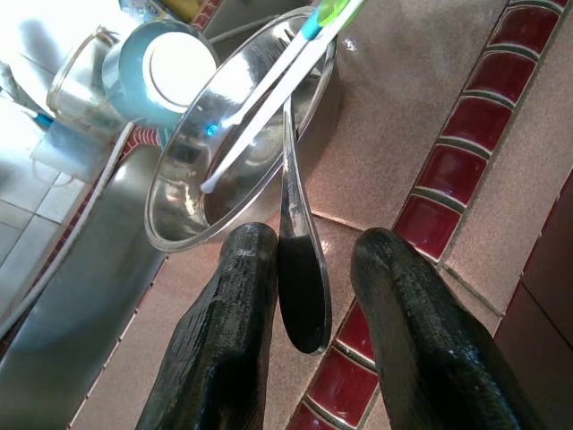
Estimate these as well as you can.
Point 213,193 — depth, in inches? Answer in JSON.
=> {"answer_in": 8.0}
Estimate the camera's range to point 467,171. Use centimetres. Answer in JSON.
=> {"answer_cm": 11.8}
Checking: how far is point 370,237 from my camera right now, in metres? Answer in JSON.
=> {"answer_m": 0.095}
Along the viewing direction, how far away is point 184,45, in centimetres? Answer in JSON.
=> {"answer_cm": 25.6}
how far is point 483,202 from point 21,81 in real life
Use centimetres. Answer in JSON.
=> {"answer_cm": 58.6}
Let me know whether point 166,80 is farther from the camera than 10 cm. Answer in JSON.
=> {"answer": true}
